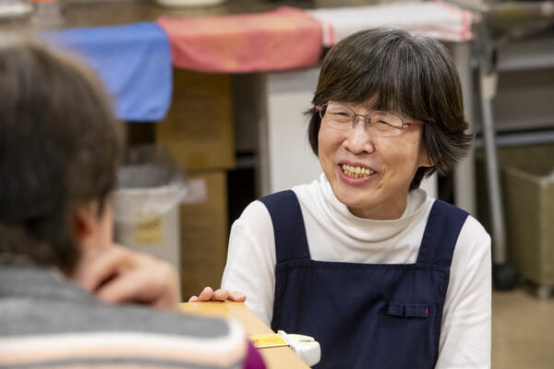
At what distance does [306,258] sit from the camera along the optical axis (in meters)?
2.43

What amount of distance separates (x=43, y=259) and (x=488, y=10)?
3.96 metres

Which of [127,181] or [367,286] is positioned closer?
[367,286]

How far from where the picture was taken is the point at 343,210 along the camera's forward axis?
2.42 m

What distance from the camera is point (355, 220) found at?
7.92 ft

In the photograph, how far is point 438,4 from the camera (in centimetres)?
496

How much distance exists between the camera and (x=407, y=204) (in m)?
2.50

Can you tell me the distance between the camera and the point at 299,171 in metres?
4.72

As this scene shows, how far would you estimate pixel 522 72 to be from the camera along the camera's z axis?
631 centimetres

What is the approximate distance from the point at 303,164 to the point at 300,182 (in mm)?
63

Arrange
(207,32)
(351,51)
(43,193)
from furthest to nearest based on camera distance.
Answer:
(207,32), (351,51), (43,193)

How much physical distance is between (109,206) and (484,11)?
384cm

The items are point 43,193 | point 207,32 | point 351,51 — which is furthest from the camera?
point 207,32

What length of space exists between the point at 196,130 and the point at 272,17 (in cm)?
57

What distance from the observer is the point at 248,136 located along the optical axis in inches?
236

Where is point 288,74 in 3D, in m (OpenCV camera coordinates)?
(0.04, -0.36, 4.60)

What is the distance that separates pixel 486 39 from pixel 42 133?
163 inches

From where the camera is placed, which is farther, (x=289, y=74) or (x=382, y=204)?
(x=289, y=74)

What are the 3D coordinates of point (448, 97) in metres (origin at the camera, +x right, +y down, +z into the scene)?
(0.28, -0.14, 2.29)

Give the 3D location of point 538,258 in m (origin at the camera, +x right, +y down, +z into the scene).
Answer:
(0.96, 0.27, 5.25)

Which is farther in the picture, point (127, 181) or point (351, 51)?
point (127, 181)

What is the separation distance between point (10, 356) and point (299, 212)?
1.47 m

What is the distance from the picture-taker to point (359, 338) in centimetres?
239
